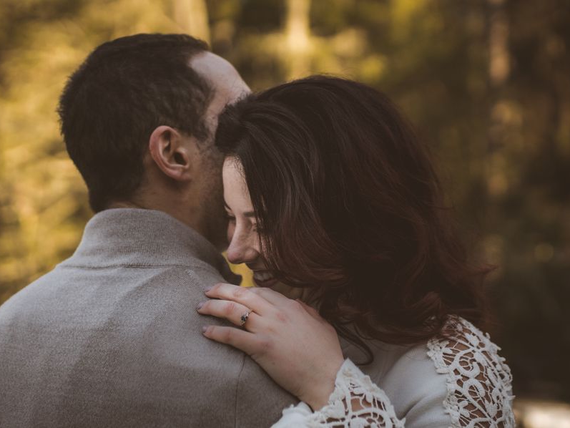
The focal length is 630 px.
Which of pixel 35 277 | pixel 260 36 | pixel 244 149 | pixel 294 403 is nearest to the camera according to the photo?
pixel 294 403

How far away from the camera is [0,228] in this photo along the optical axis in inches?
390

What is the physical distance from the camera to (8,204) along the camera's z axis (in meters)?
9.52

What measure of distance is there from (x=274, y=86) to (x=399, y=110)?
41 centimetres

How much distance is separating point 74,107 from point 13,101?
8.11 m

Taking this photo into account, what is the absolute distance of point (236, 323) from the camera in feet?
4.97

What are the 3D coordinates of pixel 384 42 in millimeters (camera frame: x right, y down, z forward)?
(2219, -3832, 14309)

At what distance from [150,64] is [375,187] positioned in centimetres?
83

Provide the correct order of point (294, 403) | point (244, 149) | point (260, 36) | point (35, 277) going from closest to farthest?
point (294, 403)
point (244, 149)
point (35, 277)
point (260, 36)

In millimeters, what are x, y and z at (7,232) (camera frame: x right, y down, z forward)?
(-4179, 286, 9385)

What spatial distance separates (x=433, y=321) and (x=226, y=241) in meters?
0.75

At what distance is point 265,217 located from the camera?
1.79 meters

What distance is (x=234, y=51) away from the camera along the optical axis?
12468 millimetres

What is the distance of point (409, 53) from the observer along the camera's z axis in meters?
14.5

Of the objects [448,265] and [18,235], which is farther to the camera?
[18,235]

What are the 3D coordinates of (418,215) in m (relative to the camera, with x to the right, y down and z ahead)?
(0.41, 0.00, 1.97)

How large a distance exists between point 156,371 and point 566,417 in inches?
191

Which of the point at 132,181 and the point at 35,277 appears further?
the point at 35,277

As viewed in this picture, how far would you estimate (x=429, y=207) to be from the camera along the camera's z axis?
2.04 meters

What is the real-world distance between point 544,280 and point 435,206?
6.25 meters

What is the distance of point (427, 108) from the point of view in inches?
621

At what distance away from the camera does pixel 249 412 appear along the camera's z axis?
4.62 ft

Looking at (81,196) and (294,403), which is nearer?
(294,403)
